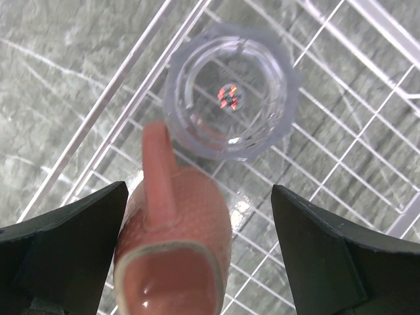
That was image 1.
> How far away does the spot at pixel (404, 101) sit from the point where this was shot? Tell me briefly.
Somewhere near 26.7 cm.
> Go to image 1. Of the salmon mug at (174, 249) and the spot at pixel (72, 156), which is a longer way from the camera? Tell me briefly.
The spot at pixel (72, 156) is the more distant one.
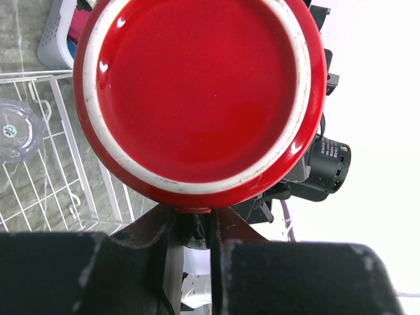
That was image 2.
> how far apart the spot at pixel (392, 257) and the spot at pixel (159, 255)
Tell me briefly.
roughly 93.3 cm
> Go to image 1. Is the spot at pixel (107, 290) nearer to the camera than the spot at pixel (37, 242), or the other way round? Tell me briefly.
The spot at pixel (37, 242) is nearer the lens.
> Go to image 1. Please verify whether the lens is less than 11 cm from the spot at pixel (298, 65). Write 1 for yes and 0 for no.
0
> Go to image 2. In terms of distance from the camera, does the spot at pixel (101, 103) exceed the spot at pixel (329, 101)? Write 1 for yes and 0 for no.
0
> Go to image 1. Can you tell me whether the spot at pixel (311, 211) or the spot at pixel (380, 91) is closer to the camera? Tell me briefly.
I'd say the spot at pixel (311, 211).
